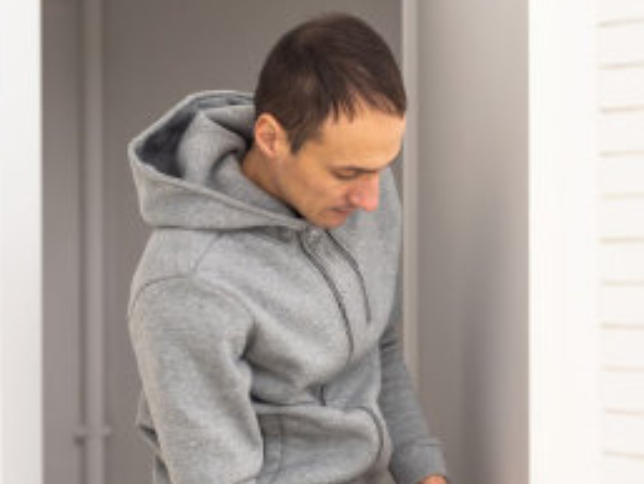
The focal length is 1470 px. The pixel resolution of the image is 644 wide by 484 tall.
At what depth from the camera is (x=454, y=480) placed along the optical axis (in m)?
2.03

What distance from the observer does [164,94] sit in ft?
11.2

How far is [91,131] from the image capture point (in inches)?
139

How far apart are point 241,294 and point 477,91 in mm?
490

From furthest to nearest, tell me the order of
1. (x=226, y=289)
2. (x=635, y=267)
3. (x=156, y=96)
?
1. (x=156, y=96)
2. (x=635, y=267)
3. (x=226, y=289)

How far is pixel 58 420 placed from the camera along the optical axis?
3.52 metres

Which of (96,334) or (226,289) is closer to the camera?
(226,289)

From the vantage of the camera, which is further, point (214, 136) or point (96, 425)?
point (96, 425)

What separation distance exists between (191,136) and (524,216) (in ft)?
1.34

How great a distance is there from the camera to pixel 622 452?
83.2 inches

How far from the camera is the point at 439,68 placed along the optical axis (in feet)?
6.99

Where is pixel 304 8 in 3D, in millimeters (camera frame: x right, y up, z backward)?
(-36, 485, -3078)

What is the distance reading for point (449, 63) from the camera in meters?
2.08

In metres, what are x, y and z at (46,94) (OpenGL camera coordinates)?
(-0.66, 0.35, -3.55)

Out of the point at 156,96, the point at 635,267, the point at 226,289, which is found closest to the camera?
the point at 226,289

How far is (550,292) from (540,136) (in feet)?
0.58

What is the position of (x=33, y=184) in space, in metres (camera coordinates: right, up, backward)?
(-0.39, 0.08, -2.01)

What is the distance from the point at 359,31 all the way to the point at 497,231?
13.5 inches

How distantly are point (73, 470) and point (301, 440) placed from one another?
1.88 meters

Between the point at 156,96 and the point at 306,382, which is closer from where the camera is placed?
the point at 306,382

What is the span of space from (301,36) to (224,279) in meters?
0.29

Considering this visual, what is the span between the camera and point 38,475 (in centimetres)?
199

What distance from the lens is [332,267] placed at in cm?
177
